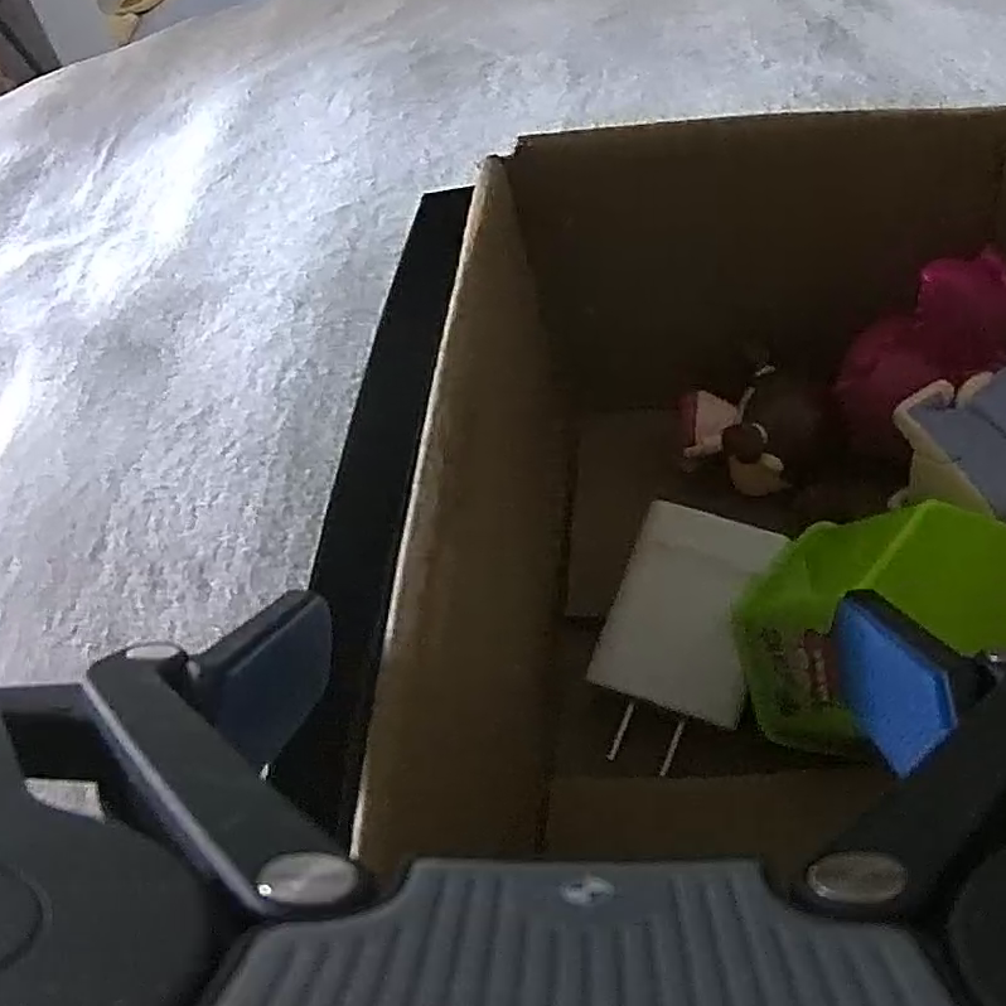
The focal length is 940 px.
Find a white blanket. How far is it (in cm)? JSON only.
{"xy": [91, 298], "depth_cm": 42.0}
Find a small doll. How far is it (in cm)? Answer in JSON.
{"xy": [753, 424], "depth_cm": 23.2}
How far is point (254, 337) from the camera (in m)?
0.362
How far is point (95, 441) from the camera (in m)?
0.337
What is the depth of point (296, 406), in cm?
32.4
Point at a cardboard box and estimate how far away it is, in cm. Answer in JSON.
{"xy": [456, 499], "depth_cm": 16.8}
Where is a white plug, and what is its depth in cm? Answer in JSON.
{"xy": [683, 613], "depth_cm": 20.8}
